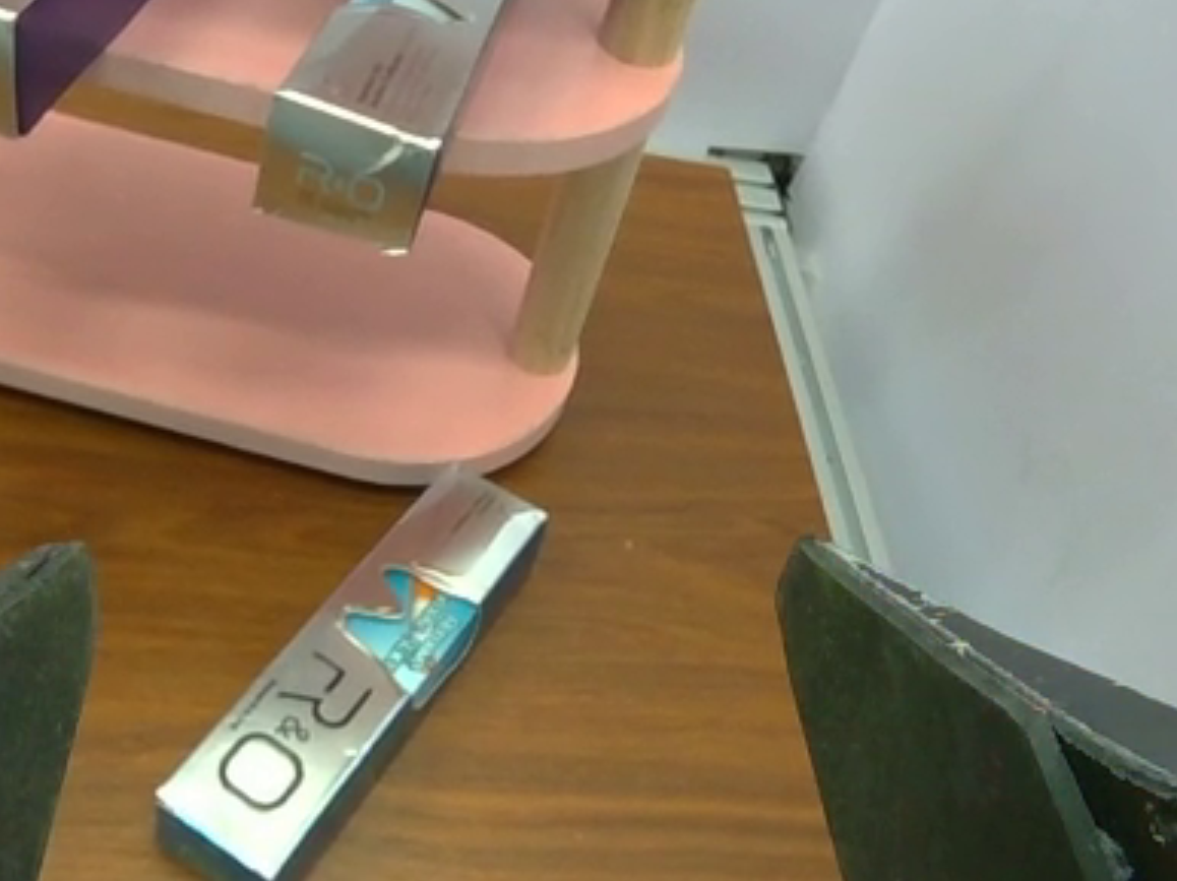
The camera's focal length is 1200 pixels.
The spot occupied by the teal-silver carton near column 352, row 687 is where the metal rail near column 803, row 376 needs to end up; what move in the camera's left/right, up/down and forward/back directions gets it there? [m]
0.230 left; 0.119 down; 0.235 back
Does the teal-silver carton near column 352, row 687 measure narrower than 0.02 m?
nope
